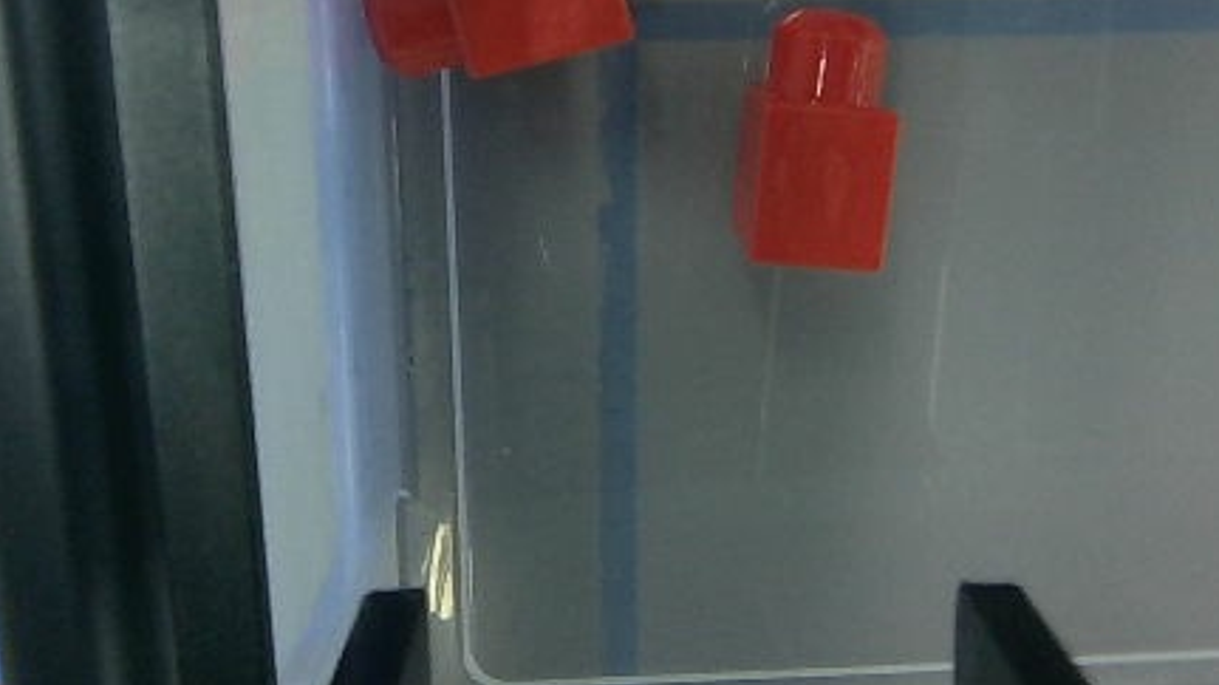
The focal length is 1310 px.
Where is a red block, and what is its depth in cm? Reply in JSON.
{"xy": [815, 162], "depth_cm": 29.3}
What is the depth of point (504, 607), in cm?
35.6
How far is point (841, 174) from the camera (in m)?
0.293
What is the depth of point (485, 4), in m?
0.284
